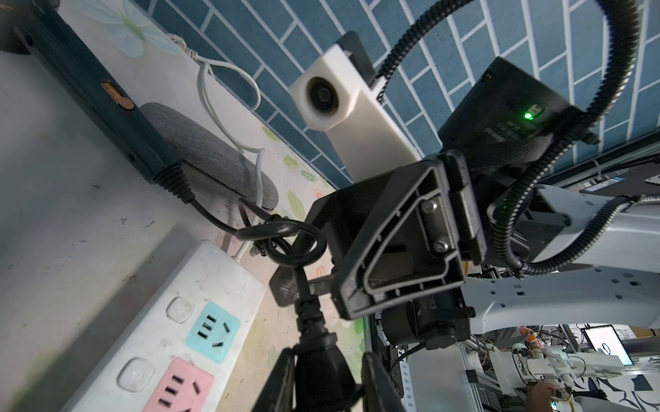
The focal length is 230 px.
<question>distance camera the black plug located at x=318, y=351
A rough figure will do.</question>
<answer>The depth is 0.09 m.</answer>
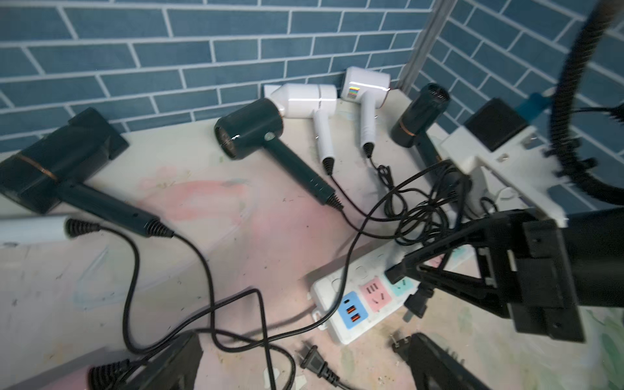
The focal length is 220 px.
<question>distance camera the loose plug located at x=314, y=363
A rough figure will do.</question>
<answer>The depth is 0.26 m.</answer>
